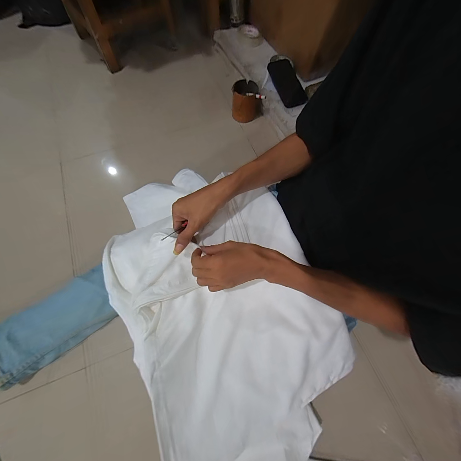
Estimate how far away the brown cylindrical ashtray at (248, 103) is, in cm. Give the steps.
Opposite edges: (245, 79), (245, 123)
Real span ≈ 14.9 cm
Apparent span = 123 − 79 = 44 px
Focal length ≈ 200 px
Distance from the camera = focal length × real span ÷ apparent span = 200 × 14.9 ÷ 44 = 67.7 cm
